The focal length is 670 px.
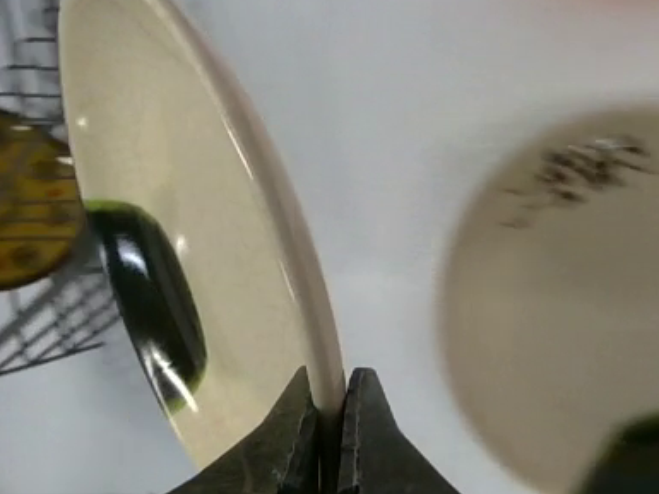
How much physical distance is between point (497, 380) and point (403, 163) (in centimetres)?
11.2

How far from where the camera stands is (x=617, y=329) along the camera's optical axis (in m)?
0.24

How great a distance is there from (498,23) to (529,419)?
0.550ft

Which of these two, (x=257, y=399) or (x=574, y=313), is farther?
(x=574, y=313)

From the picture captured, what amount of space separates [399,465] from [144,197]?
0.493ft

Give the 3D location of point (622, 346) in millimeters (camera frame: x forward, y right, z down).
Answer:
(242, 109, 37)

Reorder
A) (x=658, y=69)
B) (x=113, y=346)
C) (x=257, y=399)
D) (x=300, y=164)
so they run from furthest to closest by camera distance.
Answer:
(x=113, y=346)
(x=300, y=164)
(x=658, y=69)
(x=257, y=399)

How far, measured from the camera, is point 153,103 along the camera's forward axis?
193 mm

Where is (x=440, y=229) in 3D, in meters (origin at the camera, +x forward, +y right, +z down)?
(0.306, 0.051, -0.008)

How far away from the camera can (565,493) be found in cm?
24.4

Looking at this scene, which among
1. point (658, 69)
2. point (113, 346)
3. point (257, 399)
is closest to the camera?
point (257, 399)

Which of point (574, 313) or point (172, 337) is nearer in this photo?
point (172, 337)

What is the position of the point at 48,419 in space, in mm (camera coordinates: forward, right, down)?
(575, -240, 148)

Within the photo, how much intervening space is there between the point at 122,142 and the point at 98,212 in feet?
0.09

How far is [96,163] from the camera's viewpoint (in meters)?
0.22

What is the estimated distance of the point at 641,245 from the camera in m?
0.24

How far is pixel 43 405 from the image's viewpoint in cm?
58.1

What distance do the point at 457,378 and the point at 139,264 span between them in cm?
14.3

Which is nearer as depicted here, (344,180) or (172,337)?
(172,337)

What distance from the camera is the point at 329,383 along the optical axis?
0.12 m

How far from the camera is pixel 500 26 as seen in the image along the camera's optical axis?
290 millimetres

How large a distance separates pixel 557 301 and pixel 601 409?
4.5 cm

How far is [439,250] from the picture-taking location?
306 mm
